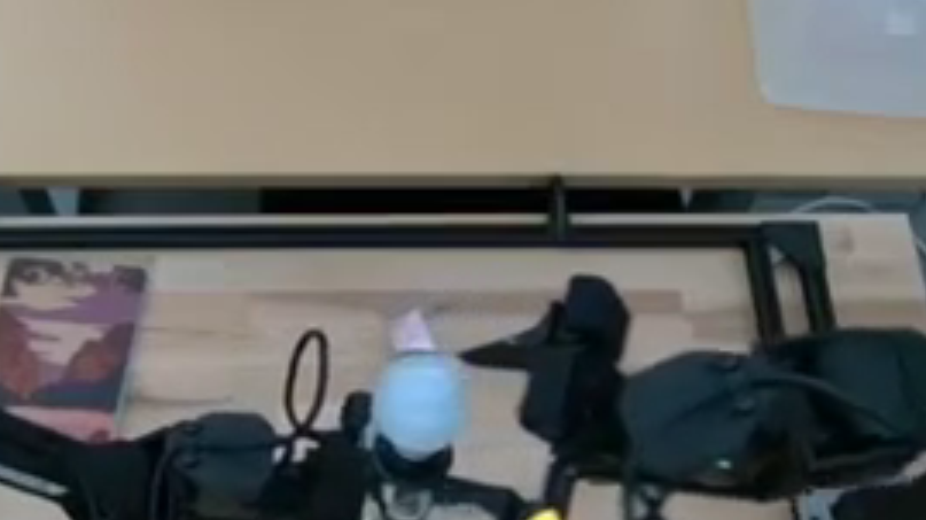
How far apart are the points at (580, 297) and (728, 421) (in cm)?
16.3
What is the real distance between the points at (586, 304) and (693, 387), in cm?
13.8
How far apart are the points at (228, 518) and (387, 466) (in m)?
0.127
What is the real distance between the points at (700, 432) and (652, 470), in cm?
9.1
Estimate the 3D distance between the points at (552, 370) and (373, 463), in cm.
28.0
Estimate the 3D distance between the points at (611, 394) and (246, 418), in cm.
26.6
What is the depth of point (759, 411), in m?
0.516
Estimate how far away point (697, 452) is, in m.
0.523
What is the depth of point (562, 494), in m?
0.646
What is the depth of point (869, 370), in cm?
56.4
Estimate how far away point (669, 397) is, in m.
0.537
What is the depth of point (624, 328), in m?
0.689
